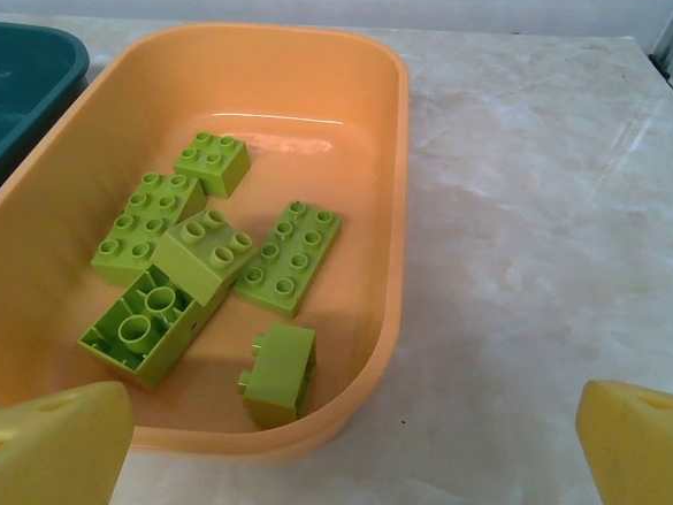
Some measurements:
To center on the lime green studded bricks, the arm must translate left.
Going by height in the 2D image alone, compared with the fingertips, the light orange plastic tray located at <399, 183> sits higher.
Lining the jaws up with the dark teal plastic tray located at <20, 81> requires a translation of 21 centimeters to the left and 4 centimeters up.
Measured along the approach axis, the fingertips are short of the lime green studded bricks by 14 centimeters.
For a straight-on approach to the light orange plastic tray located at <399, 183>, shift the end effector 2 centimeters to the right and 1 centimeter up.
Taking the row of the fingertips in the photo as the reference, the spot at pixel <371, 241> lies above it.
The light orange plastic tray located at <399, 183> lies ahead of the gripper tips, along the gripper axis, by 11 centimeters.
